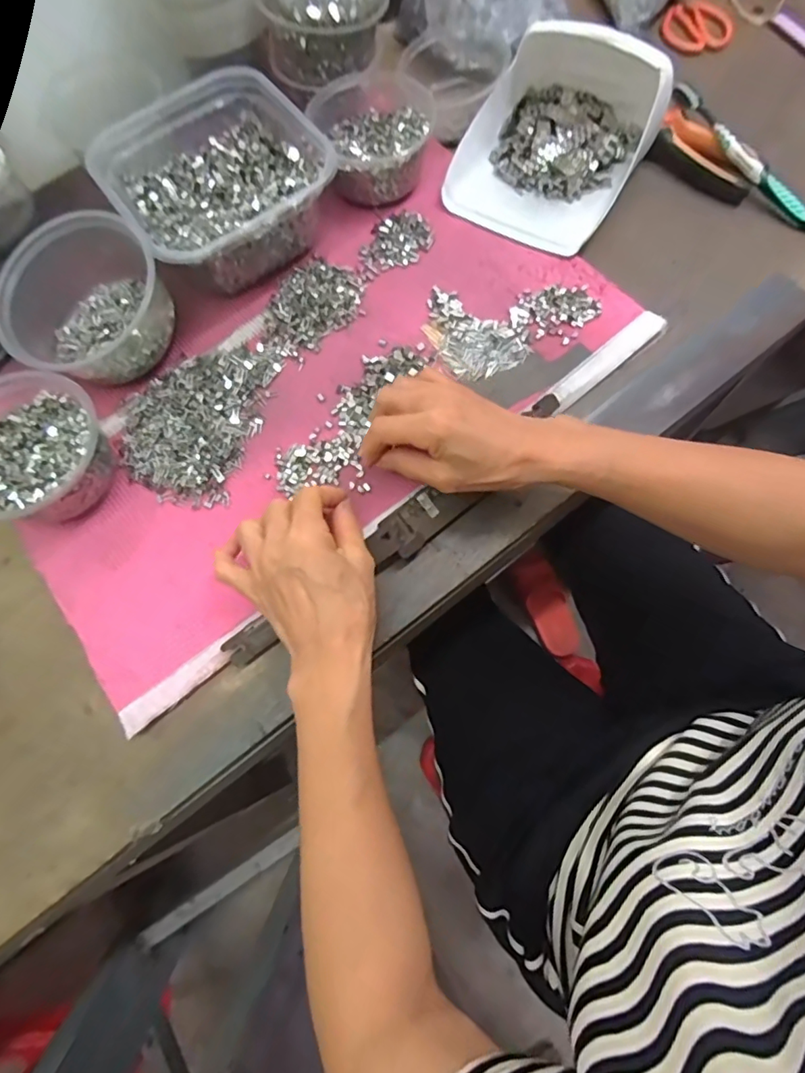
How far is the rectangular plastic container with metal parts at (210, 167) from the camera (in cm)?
46.4
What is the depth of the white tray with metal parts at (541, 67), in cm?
47.0
